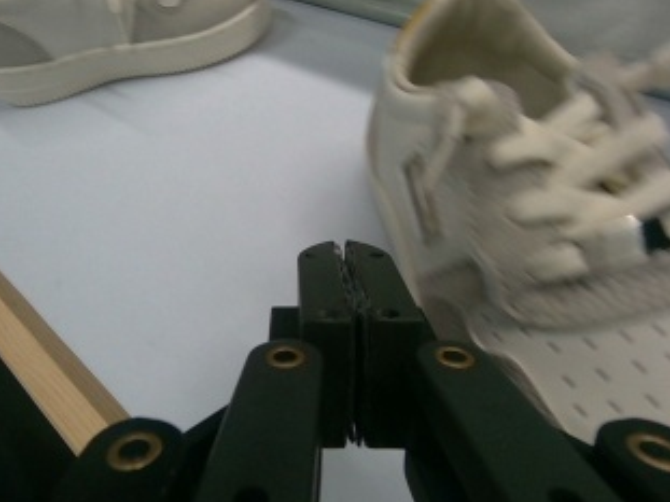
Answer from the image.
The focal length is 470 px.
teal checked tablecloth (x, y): Teal checked tablecloth not visible.
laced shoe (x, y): (543, 212)
